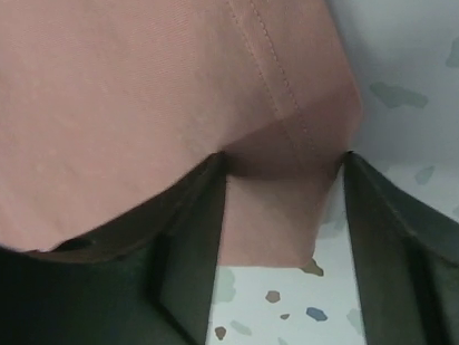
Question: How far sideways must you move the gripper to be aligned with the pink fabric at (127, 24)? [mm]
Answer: left by 55 mm

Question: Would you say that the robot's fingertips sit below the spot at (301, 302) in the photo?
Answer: no

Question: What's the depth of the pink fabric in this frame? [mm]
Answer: 152 mm

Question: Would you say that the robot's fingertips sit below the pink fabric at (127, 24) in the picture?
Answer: yes

